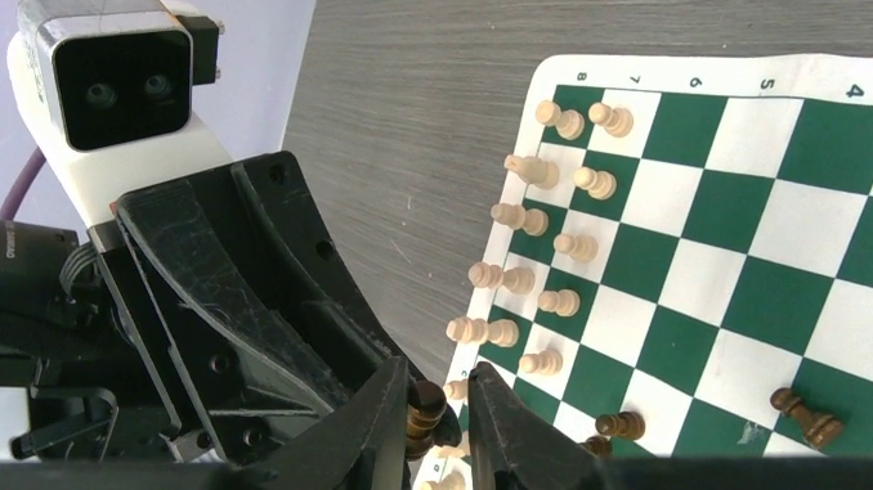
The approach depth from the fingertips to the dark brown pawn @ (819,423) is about 3 cm.
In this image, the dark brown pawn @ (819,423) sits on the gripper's right.
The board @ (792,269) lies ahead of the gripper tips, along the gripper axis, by 9 cm.
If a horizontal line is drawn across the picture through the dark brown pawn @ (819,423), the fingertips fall above it.
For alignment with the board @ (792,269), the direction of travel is right.
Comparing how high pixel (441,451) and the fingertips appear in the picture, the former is lower.
